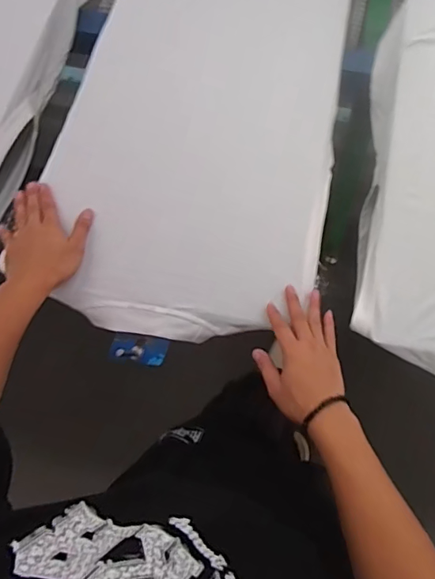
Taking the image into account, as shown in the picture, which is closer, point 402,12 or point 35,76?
point 402,12

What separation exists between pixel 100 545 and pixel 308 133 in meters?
0.568

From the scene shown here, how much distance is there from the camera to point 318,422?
1.655 ft

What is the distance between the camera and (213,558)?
33.2cm

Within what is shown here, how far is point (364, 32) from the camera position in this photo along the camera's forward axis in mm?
917

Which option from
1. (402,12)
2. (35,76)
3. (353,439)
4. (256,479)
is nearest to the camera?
(353,439)

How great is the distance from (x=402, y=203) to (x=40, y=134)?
0.618m

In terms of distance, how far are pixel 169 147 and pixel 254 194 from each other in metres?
0.150

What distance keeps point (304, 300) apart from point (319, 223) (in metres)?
0.115

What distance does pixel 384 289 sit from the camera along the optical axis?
590mm

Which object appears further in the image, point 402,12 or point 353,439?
point 402,12

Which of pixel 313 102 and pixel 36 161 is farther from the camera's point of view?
pixel 36 161

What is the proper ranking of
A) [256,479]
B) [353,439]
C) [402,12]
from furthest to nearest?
1. [402,12]
2. [256,479]
3. [353,439]

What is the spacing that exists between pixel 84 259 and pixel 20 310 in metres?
0.127

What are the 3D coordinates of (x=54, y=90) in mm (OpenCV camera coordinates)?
(-287, -366, 813)

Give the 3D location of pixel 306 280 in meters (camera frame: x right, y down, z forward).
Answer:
(0.128, -0.017, 0.617)

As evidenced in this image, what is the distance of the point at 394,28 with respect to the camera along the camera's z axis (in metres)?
0.668

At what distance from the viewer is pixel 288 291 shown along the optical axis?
0.599 metres

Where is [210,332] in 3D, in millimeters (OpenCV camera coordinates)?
(-2, 50, 635)

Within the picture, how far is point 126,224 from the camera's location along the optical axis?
0.681 m

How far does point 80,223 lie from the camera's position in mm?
675

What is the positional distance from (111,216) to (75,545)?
1.523 ft

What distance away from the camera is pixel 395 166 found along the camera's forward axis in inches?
23.87
